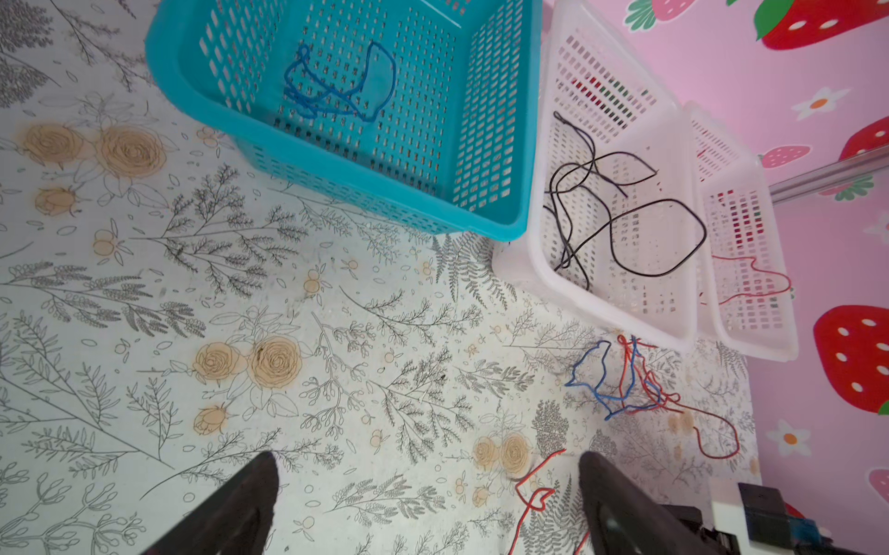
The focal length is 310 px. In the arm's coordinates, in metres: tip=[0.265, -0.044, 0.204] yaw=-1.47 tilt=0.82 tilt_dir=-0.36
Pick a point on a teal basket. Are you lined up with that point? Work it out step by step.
Teal basket: at (418, 141)
Spot straight below the gripper: (327, 410)
Gap right in the image ≈ 0.075 m
Gap up in the image ≈ 0.266 m
Image right, in the arm's axes = (cos(yaw), sin(yaw)) = (cos(-1.47), sin(-1.47)) = (0.101, -0.995)
Image up, in the arm's axes = (-sin(yaw), cos(yaw)) = (0.995, 0.101)
Move = gap right × image right + gap up × image up = 0.075 × (0.101, -0.995) + 0.266 × (0.995, 0.101) = (0.272, -0.048) m
New position = tip + move = (0.265, -0.044) + (0.272, -0.048) = (0.537, -0.092) m
Distance to move = √(0.272² + (-0.048)²) = 0.276 m
Lined up (within 0.02 m)? 0.276 ≥ 0.02, so no
